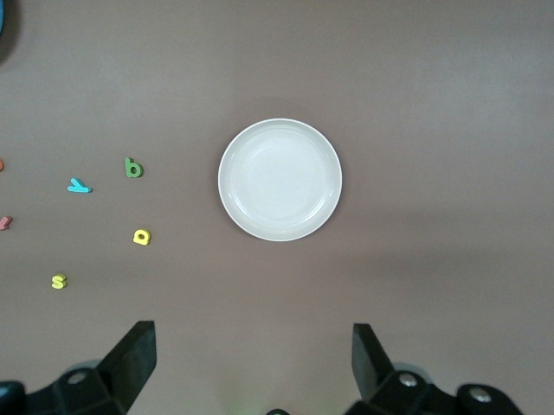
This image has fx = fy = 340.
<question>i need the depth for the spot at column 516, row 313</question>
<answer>61cm.</answer>
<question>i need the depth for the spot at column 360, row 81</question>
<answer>53cm.</answer>
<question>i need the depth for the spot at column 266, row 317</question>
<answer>61cm.</answer>
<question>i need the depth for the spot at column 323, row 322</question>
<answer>61cm.</answer>
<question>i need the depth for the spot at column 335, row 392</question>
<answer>64cm.</answer>
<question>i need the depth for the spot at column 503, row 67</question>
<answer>52cm.</answer>
